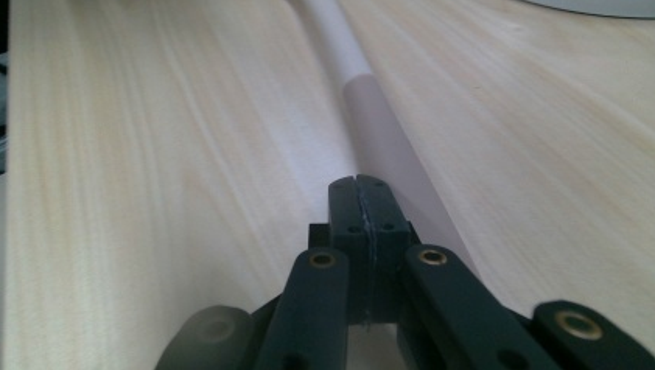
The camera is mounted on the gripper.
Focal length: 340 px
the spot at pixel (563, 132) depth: 12.6 cm
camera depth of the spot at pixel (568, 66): 14.2 cm
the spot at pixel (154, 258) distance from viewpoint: 11.9 cm
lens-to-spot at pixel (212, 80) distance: 16.2 cm
